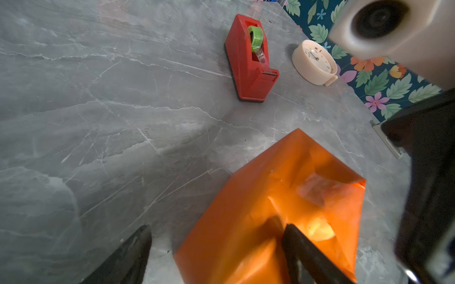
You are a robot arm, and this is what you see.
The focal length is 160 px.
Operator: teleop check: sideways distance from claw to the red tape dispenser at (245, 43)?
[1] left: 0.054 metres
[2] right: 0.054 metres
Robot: [2]
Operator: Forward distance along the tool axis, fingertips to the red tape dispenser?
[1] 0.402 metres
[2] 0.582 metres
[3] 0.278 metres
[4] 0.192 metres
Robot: [3]
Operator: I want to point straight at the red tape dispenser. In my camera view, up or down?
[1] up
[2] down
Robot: [1]
